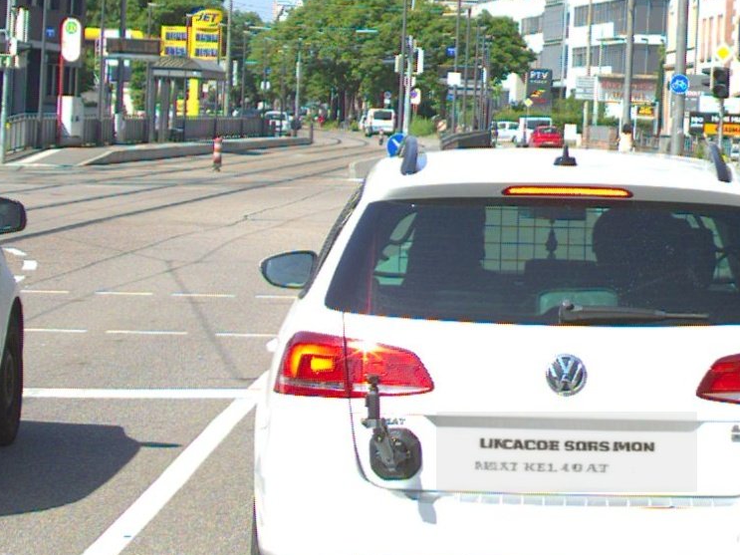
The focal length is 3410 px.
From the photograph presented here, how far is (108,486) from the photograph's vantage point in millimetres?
13916

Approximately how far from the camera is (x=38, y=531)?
12.5 meters

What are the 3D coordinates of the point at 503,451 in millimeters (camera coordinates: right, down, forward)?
(350, 455, 8951)

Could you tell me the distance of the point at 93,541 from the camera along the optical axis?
12.1m

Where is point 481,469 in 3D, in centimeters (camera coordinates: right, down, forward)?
(29, 49, 873)

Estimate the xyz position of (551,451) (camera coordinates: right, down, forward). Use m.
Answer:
(0.48, 0.46, 8.98)

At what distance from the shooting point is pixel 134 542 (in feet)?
40.3

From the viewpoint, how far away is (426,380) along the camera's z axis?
30.4ft

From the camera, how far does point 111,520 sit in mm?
12873

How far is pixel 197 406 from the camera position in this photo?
56.2 ft

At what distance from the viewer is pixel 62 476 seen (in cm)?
1420

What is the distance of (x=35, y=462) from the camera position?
14.7 meters
